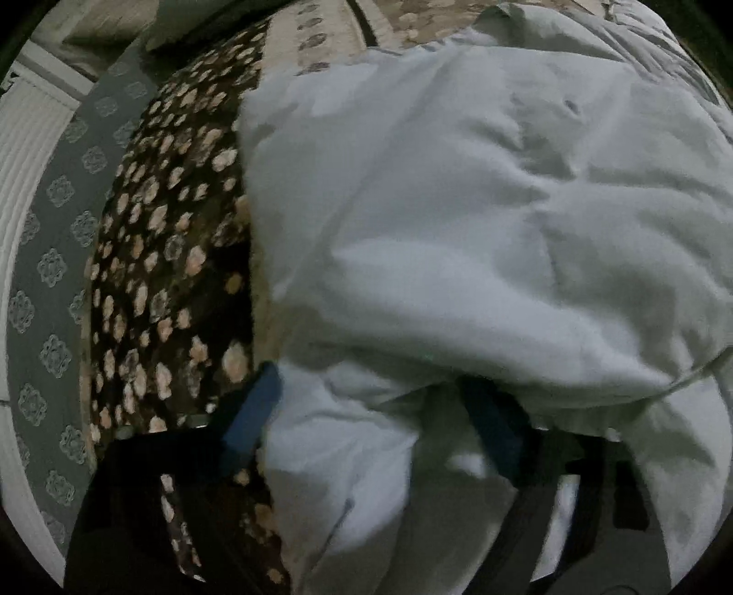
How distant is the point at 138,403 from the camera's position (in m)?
0.22

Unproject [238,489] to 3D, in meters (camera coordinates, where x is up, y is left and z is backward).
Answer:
(-0.156, 0.101, -0.170)

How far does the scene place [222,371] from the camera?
19.1 cm

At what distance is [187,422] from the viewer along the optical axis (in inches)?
7.65

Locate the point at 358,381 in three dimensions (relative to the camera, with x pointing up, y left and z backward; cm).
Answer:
(-3.3, 0.2, -10.2)

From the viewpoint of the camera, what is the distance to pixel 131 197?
28.9 cm

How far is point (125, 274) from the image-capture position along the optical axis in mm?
259

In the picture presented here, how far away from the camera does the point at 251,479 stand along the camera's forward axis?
0.17m

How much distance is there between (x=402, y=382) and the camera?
9.9 centimetres

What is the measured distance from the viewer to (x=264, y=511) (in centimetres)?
15.9

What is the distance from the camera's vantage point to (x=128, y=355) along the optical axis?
0.23 metres
